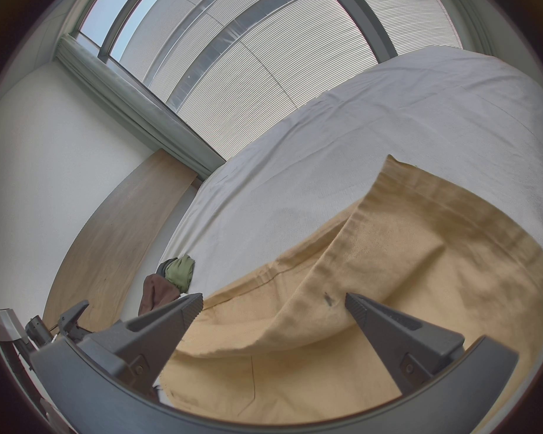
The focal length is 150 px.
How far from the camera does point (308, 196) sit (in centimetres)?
24.5

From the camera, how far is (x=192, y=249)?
1.561 ft

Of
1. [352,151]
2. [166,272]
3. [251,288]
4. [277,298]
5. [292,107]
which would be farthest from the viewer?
[292,107]

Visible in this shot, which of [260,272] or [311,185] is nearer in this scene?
[260,272]

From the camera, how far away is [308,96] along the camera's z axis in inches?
31.00

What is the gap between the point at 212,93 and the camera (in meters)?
0.81

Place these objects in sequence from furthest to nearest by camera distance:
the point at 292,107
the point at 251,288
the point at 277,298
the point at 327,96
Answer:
the point at 292,107 → the point at 327,96 → the point at 251,288 → the point at 277,298

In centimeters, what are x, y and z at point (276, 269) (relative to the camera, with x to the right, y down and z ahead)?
(0.6, 6.8, 19.2)

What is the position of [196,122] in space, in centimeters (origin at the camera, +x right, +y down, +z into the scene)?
(-56.1, -71.0, 96.4)

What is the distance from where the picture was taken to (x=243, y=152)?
0.89 m

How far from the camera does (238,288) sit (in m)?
0.21

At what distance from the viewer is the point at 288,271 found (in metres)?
0.18

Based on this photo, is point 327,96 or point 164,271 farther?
point 327,96

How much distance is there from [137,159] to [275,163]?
45.92 inches

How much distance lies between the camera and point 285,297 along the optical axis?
0.16m

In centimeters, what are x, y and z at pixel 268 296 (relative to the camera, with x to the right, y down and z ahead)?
(-0.4, 10.0, 17.9)

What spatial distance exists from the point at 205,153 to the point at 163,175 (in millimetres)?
354

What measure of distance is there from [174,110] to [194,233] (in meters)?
1.05

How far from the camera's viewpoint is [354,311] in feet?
0.25

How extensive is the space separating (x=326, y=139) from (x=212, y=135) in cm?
100.9

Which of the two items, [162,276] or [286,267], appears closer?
[286,267]

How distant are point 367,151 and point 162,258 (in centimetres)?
90.3

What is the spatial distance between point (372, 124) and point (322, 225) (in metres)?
0.24
